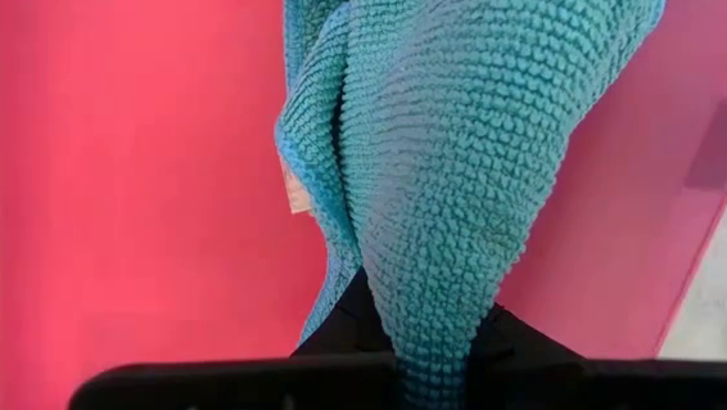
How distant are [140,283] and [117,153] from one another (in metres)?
0.045

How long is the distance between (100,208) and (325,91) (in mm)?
90

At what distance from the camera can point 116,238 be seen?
13.8 cm

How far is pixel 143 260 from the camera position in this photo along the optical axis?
0.141 m

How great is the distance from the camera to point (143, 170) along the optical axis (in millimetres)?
133

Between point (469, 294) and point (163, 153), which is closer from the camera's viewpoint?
point (469, 294)

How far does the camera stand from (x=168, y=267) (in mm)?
143

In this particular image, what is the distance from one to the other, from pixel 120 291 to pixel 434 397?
123 mm

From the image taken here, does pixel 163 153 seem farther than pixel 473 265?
Yes

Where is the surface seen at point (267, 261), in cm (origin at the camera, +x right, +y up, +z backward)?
(-3.4, -2.0, -14.7)

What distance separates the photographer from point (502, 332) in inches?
2.56

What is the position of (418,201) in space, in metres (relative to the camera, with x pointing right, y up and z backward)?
(0.009, 0.001, -0.071)

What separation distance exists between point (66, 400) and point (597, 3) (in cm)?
19.9

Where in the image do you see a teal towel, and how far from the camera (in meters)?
(428, 355), 0.066 meters

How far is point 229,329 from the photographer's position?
152mm

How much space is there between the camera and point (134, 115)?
128 mm

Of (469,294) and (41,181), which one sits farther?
(41,181)

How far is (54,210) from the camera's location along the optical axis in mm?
133
